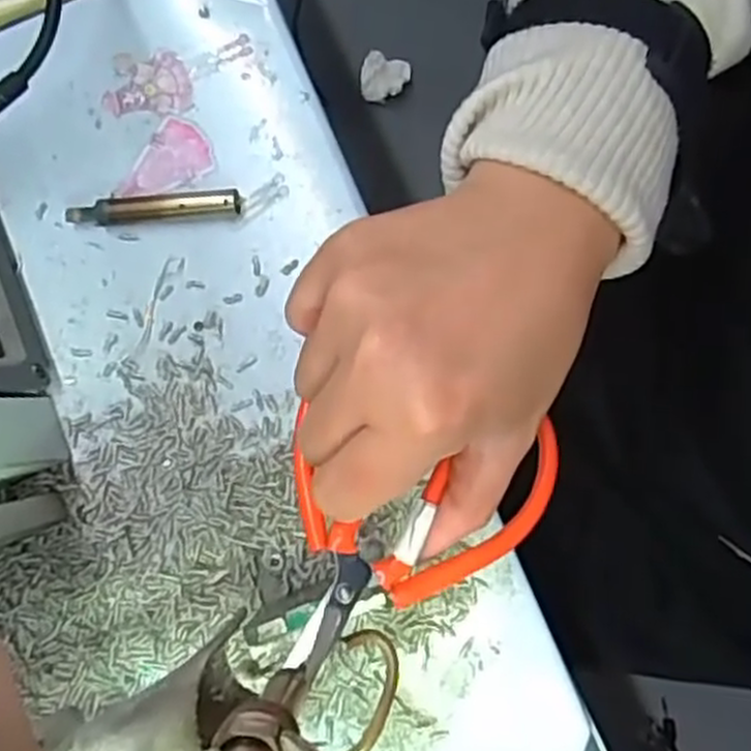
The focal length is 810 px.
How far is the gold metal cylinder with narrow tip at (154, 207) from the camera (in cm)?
33.7
